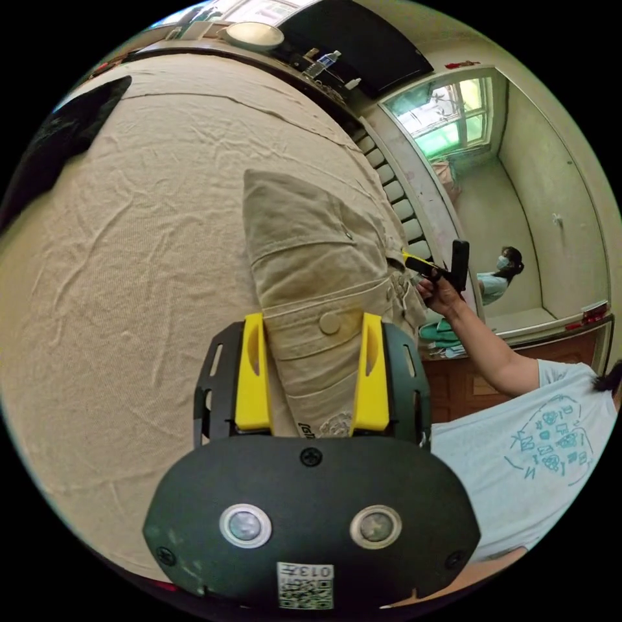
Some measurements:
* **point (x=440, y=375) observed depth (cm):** 126.9
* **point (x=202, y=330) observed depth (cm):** 14.9
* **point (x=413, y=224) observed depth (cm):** 92.7
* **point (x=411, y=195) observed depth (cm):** 87.4
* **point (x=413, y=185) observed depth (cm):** 87.1
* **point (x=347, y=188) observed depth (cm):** 40.0
